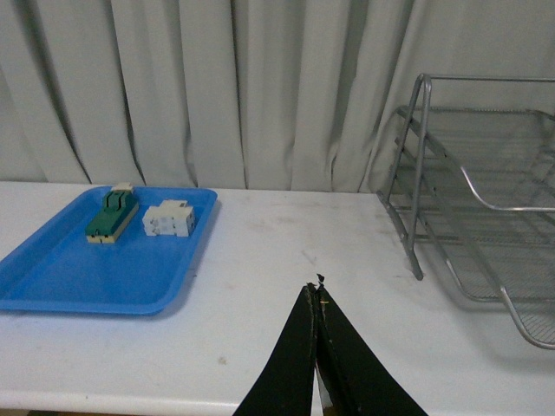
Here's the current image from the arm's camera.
The estimated depth of the green block at (110, 215) from the camera is 59.1 cm.
Looking through the camera, point (174, 71) is about 60.1 cm away.
Point (42, 357) is at a depth of 38.3 cm.
Point (495, 370) lies at roughly 37.7 cm from the camera.
Of point (313, 191) and point (244, 15), the one sitting further away is point (313, 191).
The camera sees point (360, 23) at a depth of 56.5 cm.
